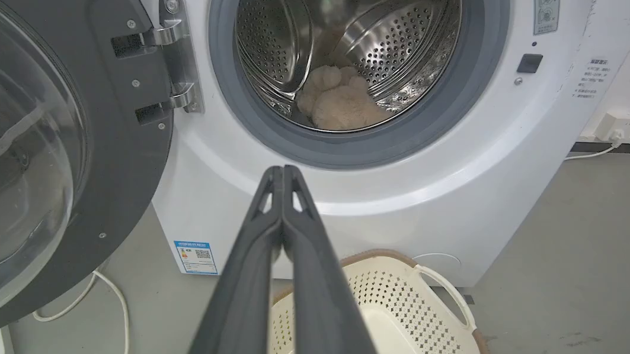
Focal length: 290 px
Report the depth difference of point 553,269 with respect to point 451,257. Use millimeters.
150
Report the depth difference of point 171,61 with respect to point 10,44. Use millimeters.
133
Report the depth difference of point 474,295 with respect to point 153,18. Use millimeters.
354
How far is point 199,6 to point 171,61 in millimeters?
73
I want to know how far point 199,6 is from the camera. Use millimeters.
295
